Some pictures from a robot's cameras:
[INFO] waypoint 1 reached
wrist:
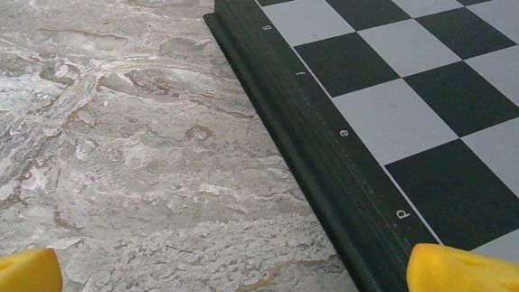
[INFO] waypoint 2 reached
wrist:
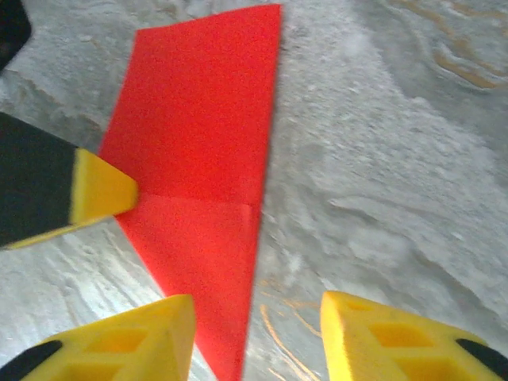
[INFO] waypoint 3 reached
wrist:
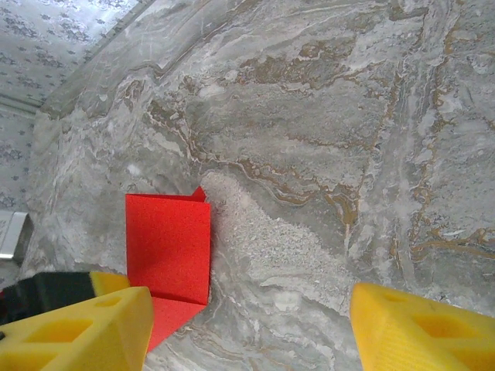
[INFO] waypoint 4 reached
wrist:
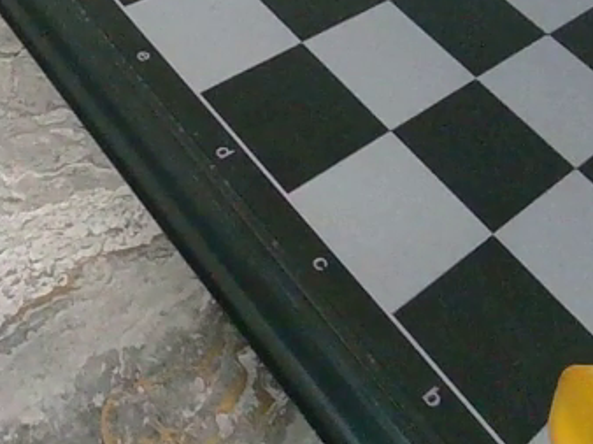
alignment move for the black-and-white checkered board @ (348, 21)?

You'd go 4.5 centimetres right and 1.3 centimetres up.

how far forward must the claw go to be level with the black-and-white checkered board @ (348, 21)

14.9 centimetres forward.

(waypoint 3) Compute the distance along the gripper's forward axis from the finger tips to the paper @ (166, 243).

16.8 centimetres.

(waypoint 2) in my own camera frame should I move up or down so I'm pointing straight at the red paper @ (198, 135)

Looks like up.

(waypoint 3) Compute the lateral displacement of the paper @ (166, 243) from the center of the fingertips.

7.8 centimetres left or so.

